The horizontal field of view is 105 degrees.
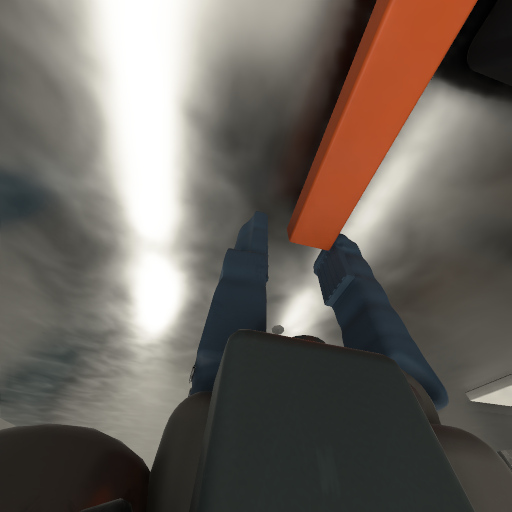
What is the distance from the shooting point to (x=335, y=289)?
11.5cm

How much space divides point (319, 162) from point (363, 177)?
0.025 m

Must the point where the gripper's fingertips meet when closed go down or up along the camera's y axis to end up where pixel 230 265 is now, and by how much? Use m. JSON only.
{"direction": "down", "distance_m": 0.022}

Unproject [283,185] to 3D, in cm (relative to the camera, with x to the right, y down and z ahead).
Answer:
(2.2, -5.6, 15.4)

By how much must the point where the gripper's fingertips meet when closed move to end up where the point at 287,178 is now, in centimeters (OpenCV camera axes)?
(1.9, -4.2, 0.1)

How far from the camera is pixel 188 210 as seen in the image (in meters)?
0.169

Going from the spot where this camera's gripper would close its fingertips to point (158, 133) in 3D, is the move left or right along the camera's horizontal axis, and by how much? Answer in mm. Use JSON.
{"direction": "left", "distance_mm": 73}

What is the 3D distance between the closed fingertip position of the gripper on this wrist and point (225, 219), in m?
0.043

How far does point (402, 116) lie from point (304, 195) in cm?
5.4

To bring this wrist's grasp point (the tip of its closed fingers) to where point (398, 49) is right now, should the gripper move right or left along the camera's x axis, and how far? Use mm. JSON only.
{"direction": "right", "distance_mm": 50}

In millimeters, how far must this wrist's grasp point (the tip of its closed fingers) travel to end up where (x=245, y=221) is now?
31

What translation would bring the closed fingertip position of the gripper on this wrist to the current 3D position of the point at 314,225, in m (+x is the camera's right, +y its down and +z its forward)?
(0.031, -0.001, -0.028)

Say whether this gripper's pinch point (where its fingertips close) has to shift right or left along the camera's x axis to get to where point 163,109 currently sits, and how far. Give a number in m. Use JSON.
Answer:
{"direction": "left", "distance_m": 0.066}

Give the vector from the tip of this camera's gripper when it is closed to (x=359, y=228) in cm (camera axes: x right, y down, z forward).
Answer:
(8.8, -0.7, 2.6)

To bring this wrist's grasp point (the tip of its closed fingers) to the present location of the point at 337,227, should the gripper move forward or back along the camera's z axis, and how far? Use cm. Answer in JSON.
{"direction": "back", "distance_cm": 2.8}

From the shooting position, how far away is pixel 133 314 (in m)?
0.261

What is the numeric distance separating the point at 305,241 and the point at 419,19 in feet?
0.327

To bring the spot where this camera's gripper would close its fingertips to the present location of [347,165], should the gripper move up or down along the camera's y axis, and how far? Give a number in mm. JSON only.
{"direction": "up", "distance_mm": 29}

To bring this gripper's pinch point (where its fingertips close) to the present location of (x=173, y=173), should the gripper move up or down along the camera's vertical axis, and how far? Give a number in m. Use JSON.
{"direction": "up", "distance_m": 0.046}

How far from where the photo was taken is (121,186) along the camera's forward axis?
15.8 centimetres
